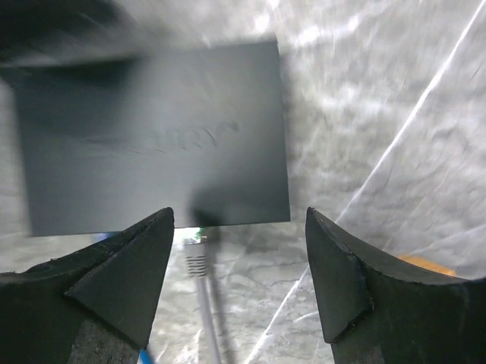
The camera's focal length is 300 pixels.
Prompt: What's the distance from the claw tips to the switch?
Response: 6.8 cm

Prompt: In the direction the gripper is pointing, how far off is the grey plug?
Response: 0.7 cm

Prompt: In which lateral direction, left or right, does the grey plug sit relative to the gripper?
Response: left

